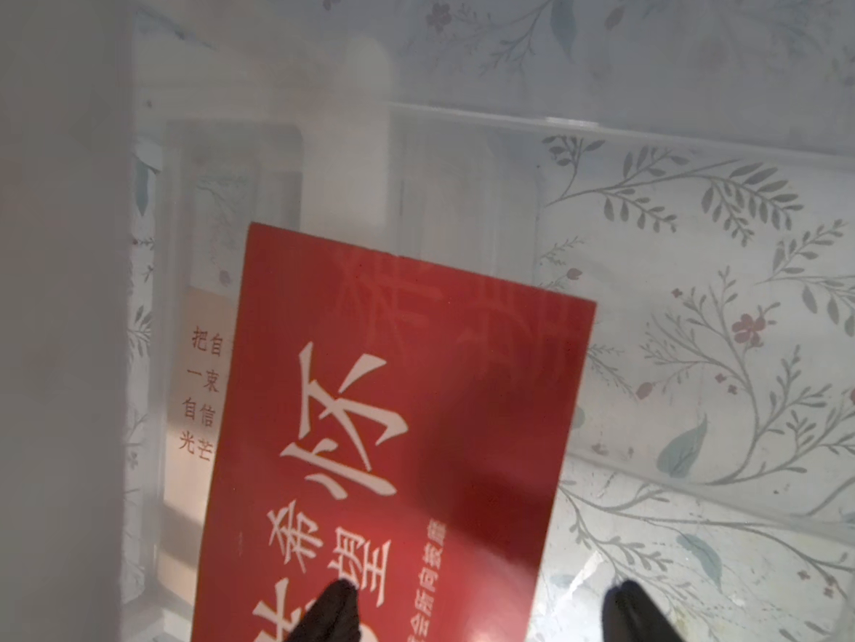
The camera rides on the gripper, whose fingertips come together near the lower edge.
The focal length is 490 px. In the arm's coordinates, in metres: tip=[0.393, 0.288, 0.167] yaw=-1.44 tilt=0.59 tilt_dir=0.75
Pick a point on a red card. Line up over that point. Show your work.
Red card: pixel (406, 369)
Spot straight below the gripper: (500, 596)
Gap right in the image ≈ -0.023 m
Gap up in the image ≈ 0.042 m
Image right, in the arm's axes = (cos(yaw), sin(yaw)) = (cos(-1.44), sin(-1.44)) = (0.130, -0.991)
Image up, in the arm's axes = (-sin(yaw), cos(yaw)) = (0.991, 0.130)
Move = gap right × image right + gap up × image up = -0.023 × (0.130, -0.991) + 0.042 × (0.991, 0.130) = (0.039, 0.028) m
Goal = tip + move = (0.393, 0.288) + (0.039, 0.028) = (0.432, 0.316) m
Distance to move = √(0.039² + 0.028²) = 0.048 m
Lined up before the move (within 0.02 m)? 0.048 ≥ 0.02, so no
